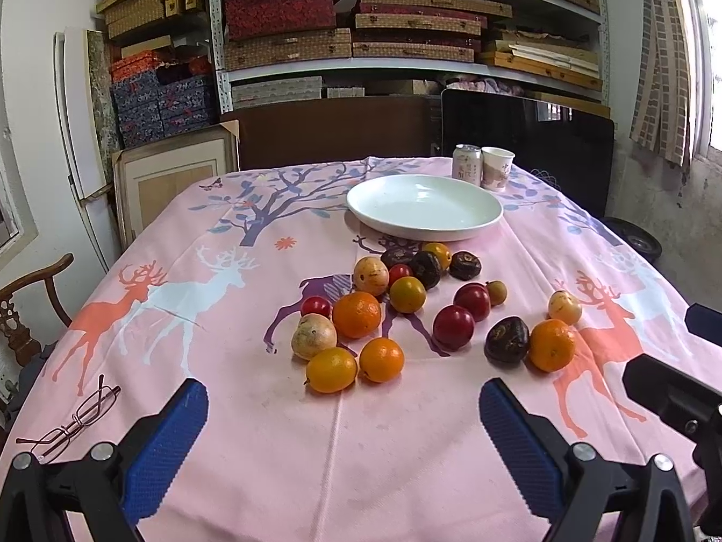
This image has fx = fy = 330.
Input: If a robot asked for the rightmost of the yellow-orange round citrus fruit near (381, 359) and the paper cup near (498, 160) picked the yellow-orange round citrus fruit near (381, 359), did it make a mistake?
Output: yes
Input: If the aim is to nudge the paper cup near (498, 160) so it ends up further from the yellow-orange round citrus fruit near (381, 359), should the gripper contact the paper cup near (498, 160) on its right or left side from the camera's perspective?
Output: left
Input: When handing tools across in bottom-to-top image order, which of the can near (468, 155) or the yellow-orange round citrus fruit near (381, 359) passes over first?
Output: the yellow-orange round citrus fruit
